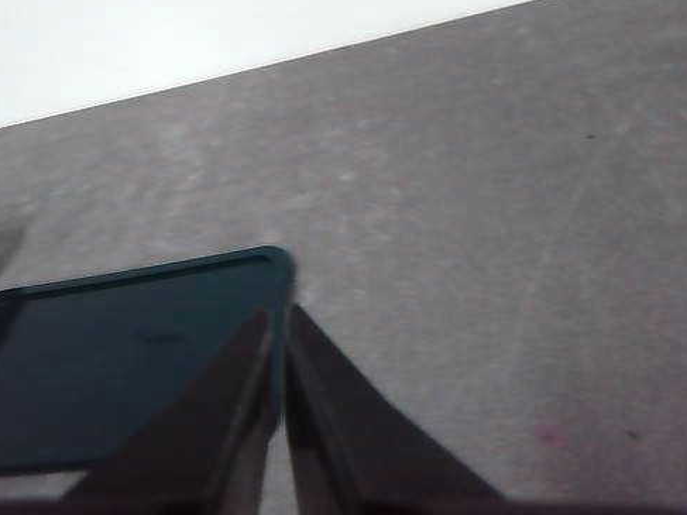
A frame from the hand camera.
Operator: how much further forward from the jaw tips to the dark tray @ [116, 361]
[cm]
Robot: 24.4 cm
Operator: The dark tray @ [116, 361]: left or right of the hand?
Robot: left
